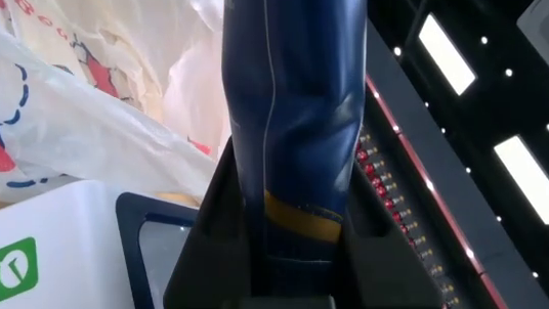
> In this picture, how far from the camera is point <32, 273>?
10.7 centimetres.
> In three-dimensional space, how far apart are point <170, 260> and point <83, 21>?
27.3 centimetres.
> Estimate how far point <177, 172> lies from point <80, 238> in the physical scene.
5.3 centimetres.
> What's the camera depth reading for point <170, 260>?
14.5 centimetres.
